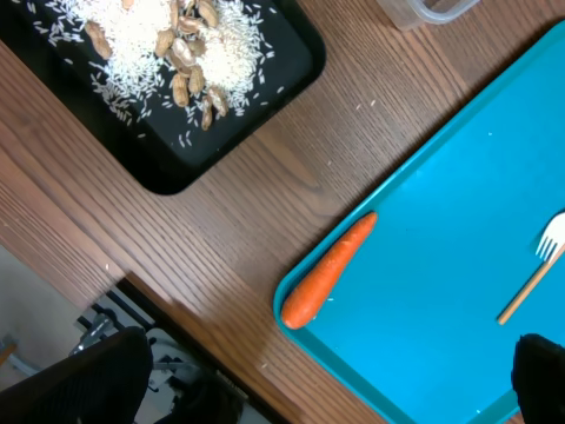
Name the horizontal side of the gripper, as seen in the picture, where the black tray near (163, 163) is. left
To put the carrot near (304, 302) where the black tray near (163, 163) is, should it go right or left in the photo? left
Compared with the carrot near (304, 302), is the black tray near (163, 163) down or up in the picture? up
